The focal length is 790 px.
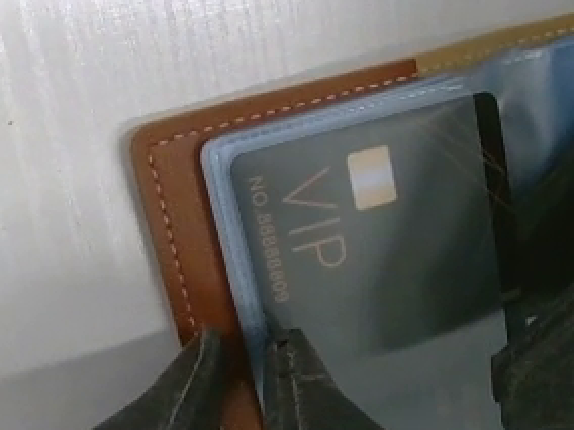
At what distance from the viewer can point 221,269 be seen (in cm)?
15.0

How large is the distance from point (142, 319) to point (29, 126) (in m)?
0.041

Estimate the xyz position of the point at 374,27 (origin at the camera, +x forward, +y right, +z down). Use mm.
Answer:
(159, 17, -37)

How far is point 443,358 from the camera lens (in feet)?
0.541

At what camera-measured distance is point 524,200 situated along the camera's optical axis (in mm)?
167

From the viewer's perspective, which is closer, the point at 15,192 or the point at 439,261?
the point at 15,192

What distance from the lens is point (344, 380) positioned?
15.9 centimetres

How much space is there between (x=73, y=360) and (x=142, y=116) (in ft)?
0.154

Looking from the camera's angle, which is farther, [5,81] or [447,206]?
[447,206]

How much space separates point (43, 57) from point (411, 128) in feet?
0.228

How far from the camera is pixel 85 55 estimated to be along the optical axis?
0.138m

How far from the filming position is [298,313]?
154 millimetres

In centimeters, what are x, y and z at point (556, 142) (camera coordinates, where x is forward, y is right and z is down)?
(16.8, 5.7, -1.5)

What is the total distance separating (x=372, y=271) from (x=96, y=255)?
0.054 meters

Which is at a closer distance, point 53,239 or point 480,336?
point 53,239

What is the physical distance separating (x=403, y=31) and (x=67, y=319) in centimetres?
8.7

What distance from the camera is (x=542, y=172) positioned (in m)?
0.168

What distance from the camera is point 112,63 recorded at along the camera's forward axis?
0.140 meters

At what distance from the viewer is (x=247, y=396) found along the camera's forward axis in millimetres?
156

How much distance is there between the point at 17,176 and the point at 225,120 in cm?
3.9

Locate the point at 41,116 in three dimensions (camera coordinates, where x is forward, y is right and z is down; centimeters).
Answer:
(13.7, -4.2, -1.7)
